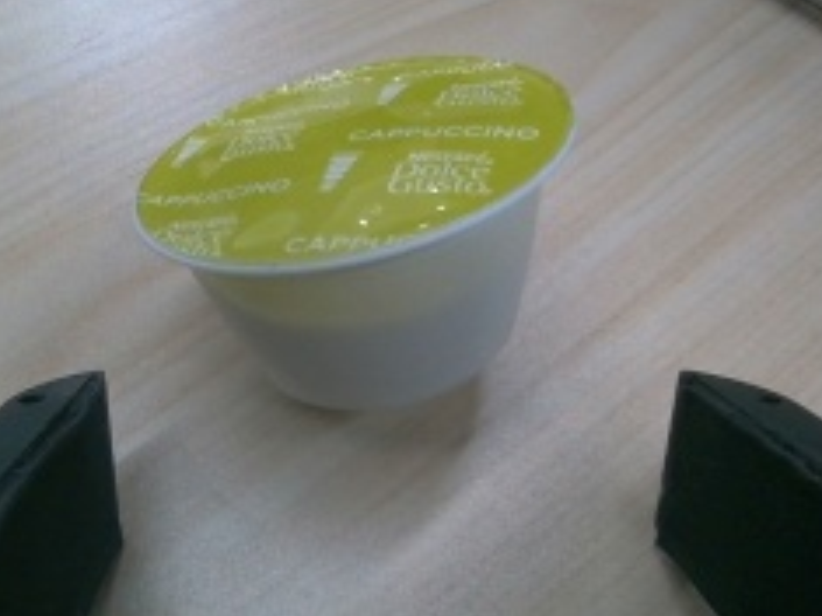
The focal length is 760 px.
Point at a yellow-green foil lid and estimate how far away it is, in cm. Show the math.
Pixel: (379, 152)
Endpoints: (140, 225), (567, 103)
Size in pixels = sqrt((567 - 140)^2 + (225 - 103)^2) = 444 px
True size ≈ 5.2 cm
Depth = focal length * true size / size in pixels = 760 * 5.2 / 444 = 8.9 cm
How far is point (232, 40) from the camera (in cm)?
15.6
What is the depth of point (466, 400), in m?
0.116
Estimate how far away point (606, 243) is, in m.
0.131
